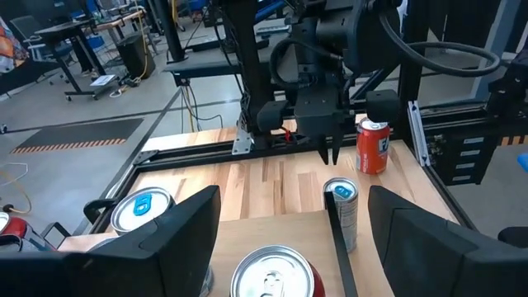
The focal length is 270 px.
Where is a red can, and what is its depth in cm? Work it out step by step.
Pixel: (373, 131)
Endpoints: (356, 145), (387, 148)
Apparent size = √((387 - 356)² + (148 - 145)²) = 31 px
True size ≈ 6.2 cm
Distance = focal length × true size / apparent size = 270 × 6.2 / 31 = 54.0 cm
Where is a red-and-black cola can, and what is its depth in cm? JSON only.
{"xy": [15, 227], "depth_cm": 26.9}
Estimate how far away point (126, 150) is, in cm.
251.0
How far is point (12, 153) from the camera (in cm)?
281.4
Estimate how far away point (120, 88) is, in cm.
382.9
